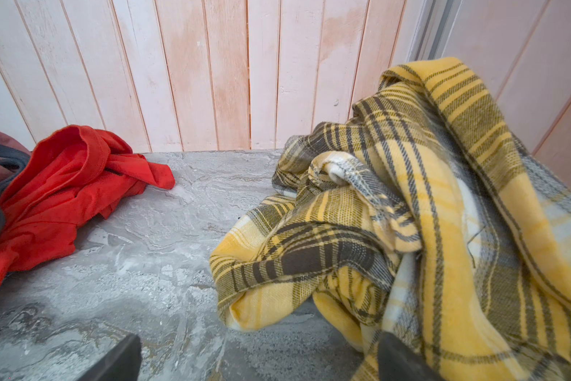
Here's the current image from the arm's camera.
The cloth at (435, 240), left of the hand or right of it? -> right
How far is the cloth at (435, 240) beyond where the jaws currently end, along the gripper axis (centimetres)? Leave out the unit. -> 3.2
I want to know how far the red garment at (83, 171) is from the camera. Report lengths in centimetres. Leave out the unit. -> 28.3
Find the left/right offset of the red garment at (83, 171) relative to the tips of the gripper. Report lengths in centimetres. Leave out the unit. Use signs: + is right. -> -20.3
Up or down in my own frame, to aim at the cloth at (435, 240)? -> up
